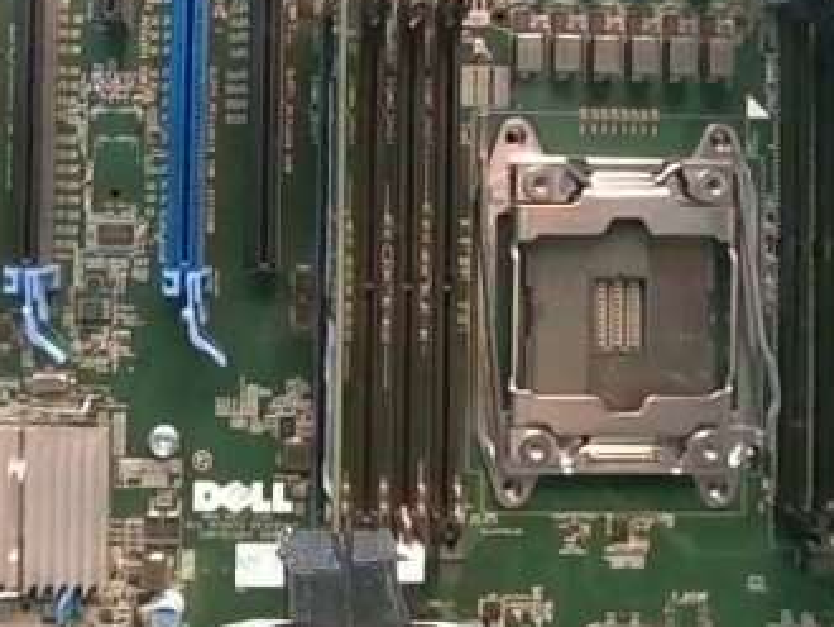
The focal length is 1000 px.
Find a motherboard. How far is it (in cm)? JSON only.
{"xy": [405, 150], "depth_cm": 26.7}
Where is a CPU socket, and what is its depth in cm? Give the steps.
Location: (612, 355)
Endpoints: (618, 472), (622, 159)
Apparent size = √((622 − 618)² + (472 − 159)²) = 313 px
Actual size ≈ 8.3 cm
Depth = focal length × actual size ÷ apparent size = 1000 × 8.3 ÷ 313 = 26.5 cm
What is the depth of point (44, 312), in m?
0.254
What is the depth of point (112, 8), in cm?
26.0
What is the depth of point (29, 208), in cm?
25.8
